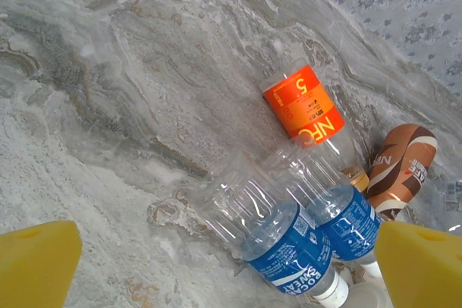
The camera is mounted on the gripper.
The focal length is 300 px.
Quick one: in the image, is the brown bottle located at column 401, row 172 right of the orange-labelled bottle located at column 303, row 106 or left of it?
A. left
B. right
B
To be placed on the brown bottle located at column 401, row 172, does the orange-labelled bottle located at column 303, row 106 have to go down or up in the frame?
A. up
B. down
B
Would 43 centimeters of travel straight ahead put the fingertips further forward than the brown bottle located at column 401, row 172?
A. No
B. Yes
B
